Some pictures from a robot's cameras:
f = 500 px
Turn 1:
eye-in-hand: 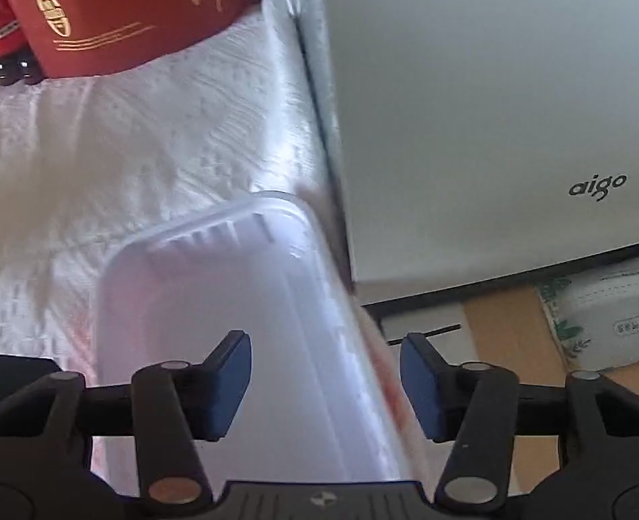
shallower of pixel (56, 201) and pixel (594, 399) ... pixel (594, 399)
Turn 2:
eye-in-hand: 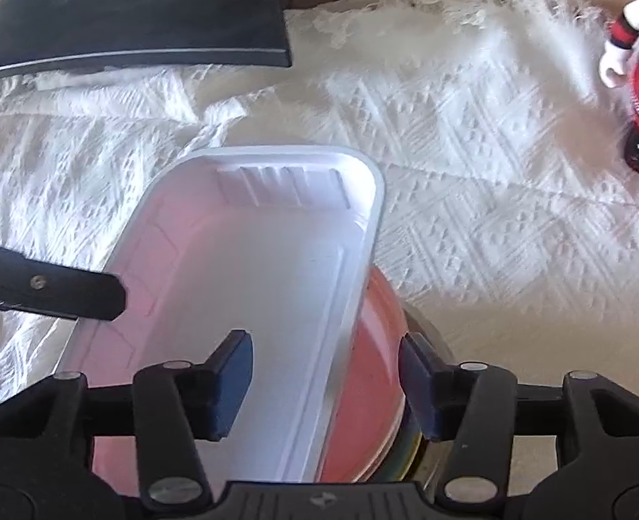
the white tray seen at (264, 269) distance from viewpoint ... 184 mm
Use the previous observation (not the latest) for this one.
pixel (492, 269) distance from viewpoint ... 216 mm
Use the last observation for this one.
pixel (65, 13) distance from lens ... 474 mm
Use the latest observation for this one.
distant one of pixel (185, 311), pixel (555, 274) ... pixel (555, 274)
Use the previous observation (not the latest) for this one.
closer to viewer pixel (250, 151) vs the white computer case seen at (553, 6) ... the white computer case seen at (553, 6)
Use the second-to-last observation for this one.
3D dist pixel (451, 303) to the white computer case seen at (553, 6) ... 147 mm
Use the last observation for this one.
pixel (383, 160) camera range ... 425 mm
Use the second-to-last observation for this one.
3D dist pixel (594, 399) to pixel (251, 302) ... 182 mm
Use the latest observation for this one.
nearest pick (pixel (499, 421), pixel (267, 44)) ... pixel (499, 421)
